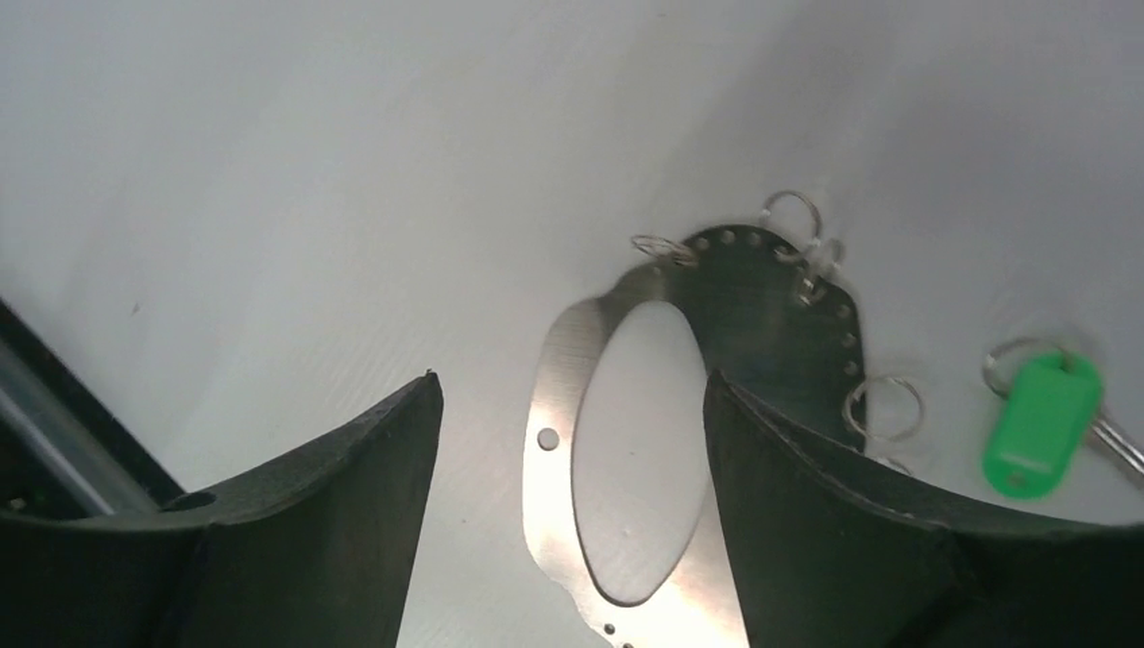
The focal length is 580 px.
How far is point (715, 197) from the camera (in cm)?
20.7
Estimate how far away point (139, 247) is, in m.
0.272
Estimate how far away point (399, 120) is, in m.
0.237
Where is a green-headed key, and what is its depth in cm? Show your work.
Position in the image: (1050, 412)
Opposite edges: (1015, 497), (1072, 354)
Size in pixels = √((1072 - 1015)² + (497 - 354)²) = 154 px
Real size ≈ 4.8 cm
Depth = focal length · real size / size in pixels = 580 · 4.8 / 154 = 18.1 cm
